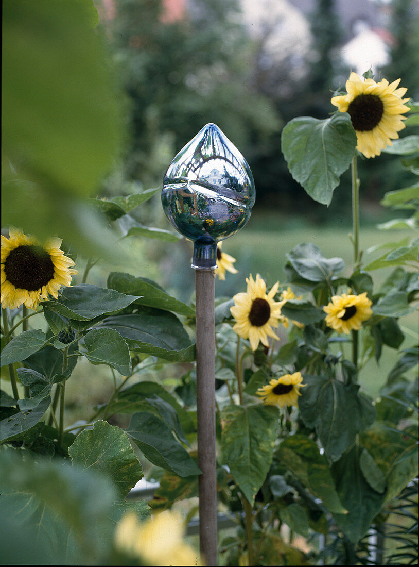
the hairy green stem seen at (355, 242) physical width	13mm
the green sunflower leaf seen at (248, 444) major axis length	155mm
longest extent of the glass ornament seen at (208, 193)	212mm
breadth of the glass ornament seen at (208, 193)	134mm
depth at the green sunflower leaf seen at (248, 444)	1102mm
